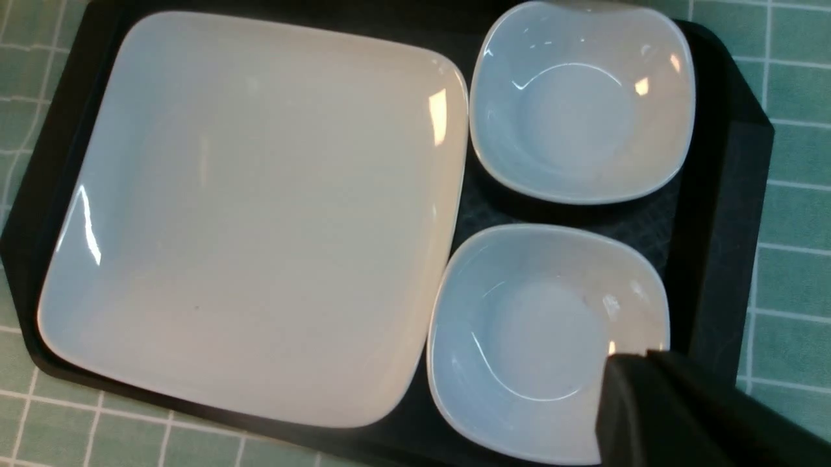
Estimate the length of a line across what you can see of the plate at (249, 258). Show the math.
True size ≈ 24.5 cm
Edge pixels: (211, 406), (307, 28)
Apparent size = √((307 − 211)² + (406 − 28)²) = 390 px
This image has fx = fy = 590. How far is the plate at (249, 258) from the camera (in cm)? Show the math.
Depth = focal length × true size ÷ apparent size = 590 × 24.5 ÷ 390 = 37.1 cm
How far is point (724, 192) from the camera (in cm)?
32.9
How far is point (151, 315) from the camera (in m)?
0.36
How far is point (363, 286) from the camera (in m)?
0.36
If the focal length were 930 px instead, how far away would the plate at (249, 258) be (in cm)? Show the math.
Depth = focal length × true size ÷ apparent size = 930 × 24.5 ÷ 390 = 58.4 cm
